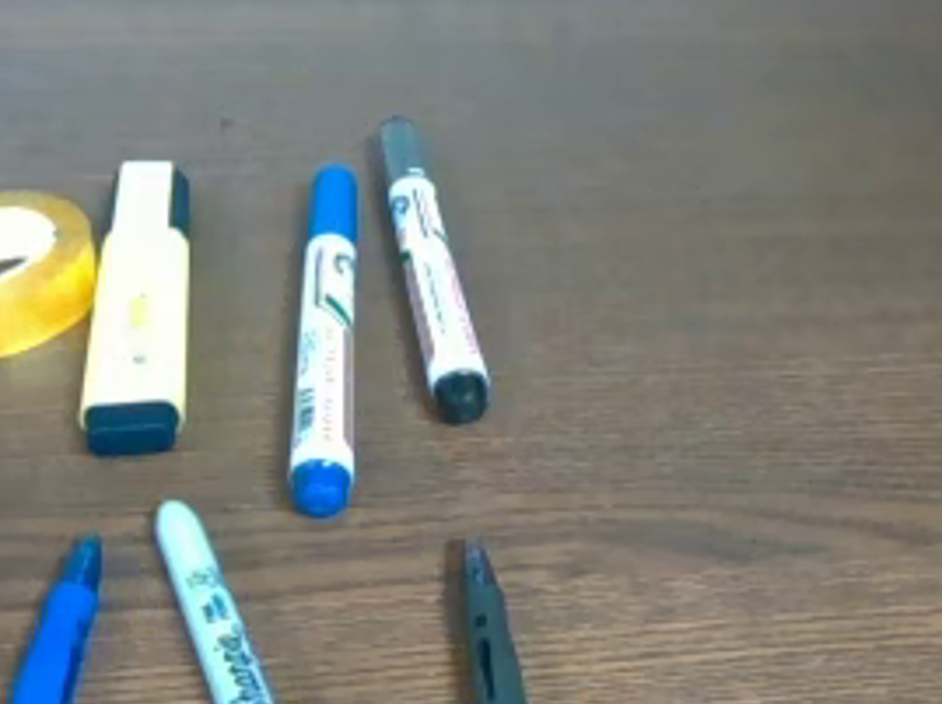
### Would you mind estimating how wide the yellow highlighter is? Give it in centimetres. Format: JSON
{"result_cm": 2.5}

